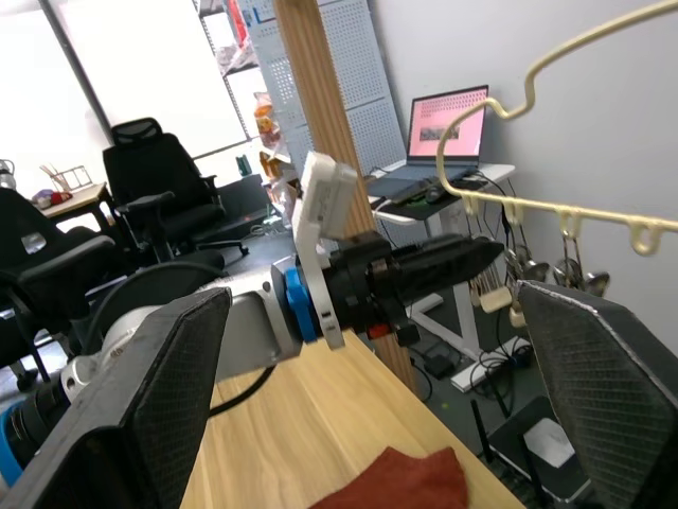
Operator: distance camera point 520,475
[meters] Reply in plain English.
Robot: The camera is separated from point 520,475 by 0.930 meters.
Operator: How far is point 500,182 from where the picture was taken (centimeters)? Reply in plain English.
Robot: From the viewpoint of this photo, point 500,182 is 124.0 centimeters away.
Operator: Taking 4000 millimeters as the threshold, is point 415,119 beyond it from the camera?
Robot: No.
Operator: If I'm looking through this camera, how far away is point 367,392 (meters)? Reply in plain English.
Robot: From the viewpoint of this photo, point 367,392 is 0.486 meters away.
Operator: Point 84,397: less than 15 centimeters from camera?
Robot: Yes.
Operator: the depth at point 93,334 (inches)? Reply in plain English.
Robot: Seen from the camera, point 93,334 lies at a depth of 10.8 inches.
